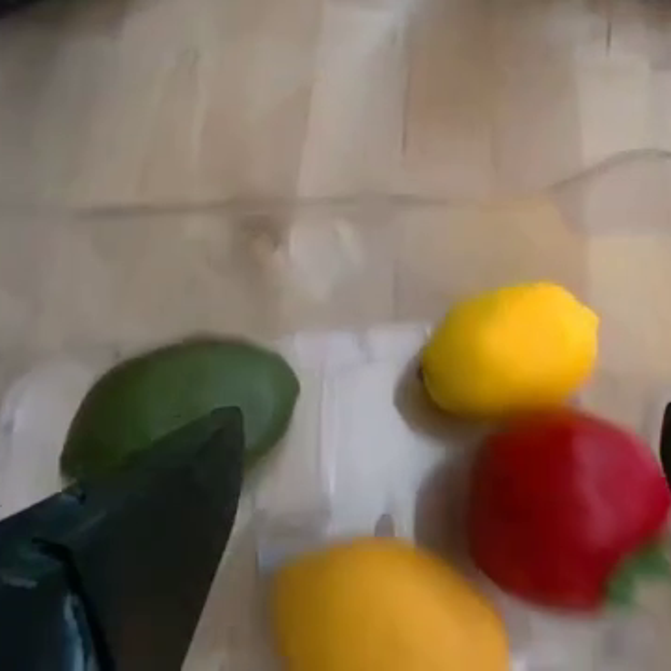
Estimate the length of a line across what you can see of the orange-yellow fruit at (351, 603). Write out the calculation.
True span ≈ 6.9 cm
Opposite edges: (271, 603), (491, 603)
Apparent span = 491 - 271 = 220 px
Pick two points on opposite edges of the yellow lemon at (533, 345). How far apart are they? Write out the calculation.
True span ≈ 6.5 cm
Opposite edges: (422, 371), (597, 331)
Apparent span = sqrt((597 - 422)^2 + (371 - 331)^2) = 180 px
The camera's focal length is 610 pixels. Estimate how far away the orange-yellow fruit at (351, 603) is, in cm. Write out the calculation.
Distance = focal length * true span / apparent span = 610 * 6.9 / 220 = 19.1 cm
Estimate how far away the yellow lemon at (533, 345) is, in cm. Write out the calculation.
Distance = focal length * true span / apparent span = 610 * 6.5 / 180 = 22.0 cm
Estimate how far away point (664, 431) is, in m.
0.109
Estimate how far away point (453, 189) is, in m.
0.291
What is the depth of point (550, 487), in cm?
18.3
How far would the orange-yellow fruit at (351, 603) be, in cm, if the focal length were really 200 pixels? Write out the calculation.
Distance = focal length * true span / apparent span = 200 * 6.9 / 220 = 6.3 cm
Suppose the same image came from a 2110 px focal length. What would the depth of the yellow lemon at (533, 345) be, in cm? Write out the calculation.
Distance = focal length * true span / apparent span = 2110 * 6.5 / 180 = 76.2 cm
